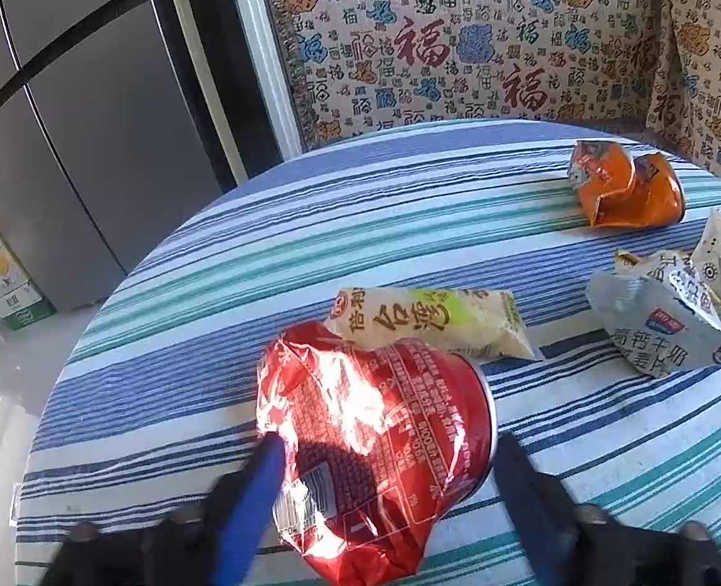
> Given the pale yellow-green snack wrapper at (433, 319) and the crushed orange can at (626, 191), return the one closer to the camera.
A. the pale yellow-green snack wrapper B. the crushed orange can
A
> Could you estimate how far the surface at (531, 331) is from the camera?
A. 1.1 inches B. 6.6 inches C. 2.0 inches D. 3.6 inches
B
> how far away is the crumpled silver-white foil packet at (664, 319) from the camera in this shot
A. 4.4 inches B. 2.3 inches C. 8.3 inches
A
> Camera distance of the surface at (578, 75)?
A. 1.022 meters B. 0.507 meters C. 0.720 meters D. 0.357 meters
C
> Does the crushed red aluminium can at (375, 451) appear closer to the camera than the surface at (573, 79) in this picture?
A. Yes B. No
A
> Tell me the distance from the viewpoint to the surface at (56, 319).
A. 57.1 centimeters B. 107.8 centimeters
B
